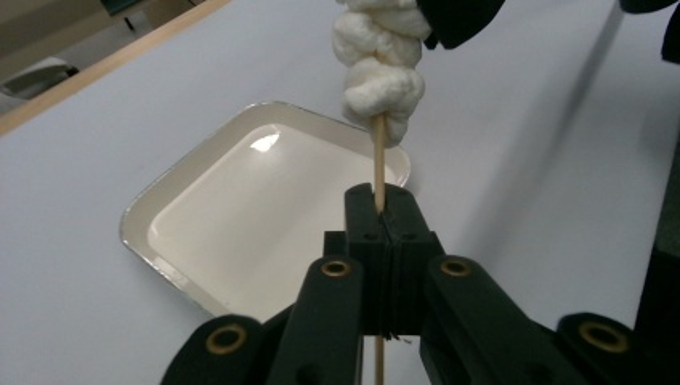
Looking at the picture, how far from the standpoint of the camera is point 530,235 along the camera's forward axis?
0.646 ft

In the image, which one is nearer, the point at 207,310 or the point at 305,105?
the point at 207,310

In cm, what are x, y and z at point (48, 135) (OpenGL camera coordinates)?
(-27.8, 5.5, -32.9)

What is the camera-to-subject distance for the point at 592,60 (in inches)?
11.25

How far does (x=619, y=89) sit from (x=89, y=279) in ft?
1.296

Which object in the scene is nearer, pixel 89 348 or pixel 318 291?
pixel 318 291

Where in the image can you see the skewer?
[379,161]

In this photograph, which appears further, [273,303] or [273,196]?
[273,196]

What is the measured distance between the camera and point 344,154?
0.838ft

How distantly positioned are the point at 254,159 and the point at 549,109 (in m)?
0.224

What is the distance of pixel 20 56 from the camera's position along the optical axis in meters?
0.917

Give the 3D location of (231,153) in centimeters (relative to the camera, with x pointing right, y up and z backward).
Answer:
(-8.5, 3.1, -27.3)

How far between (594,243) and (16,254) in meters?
0.369

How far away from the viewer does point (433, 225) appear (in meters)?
0.210

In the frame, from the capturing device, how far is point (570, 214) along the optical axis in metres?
0.201

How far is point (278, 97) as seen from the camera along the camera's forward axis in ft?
1.041

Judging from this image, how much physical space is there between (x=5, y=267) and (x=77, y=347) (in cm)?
9.8

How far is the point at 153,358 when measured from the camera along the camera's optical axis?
0.183 m
